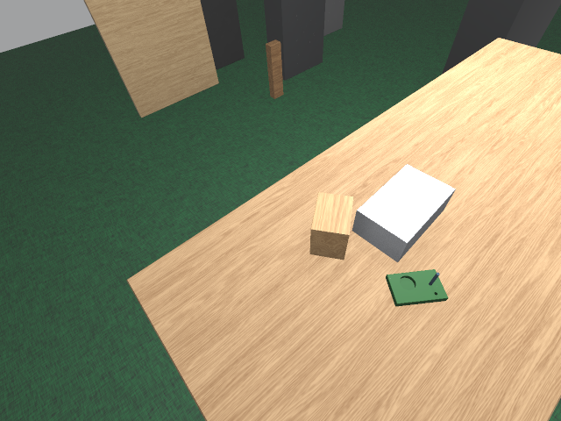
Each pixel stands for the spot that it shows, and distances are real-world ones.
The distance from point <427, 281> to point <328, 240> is 16.9 centimeters.
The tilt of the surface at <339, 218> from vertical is 90 deg.
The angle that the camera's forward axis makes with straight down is 39 deg.
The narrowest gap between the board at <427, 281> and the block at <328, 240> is 7.2 centimeters.
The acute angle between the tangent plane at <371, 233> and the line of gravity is 0 deg.
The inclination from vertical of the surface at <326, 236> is 1 deg.
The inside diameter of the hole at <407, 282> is 2.5 centimeters.
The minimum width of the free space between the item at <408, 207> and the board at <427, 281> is 2.4 centimeters.
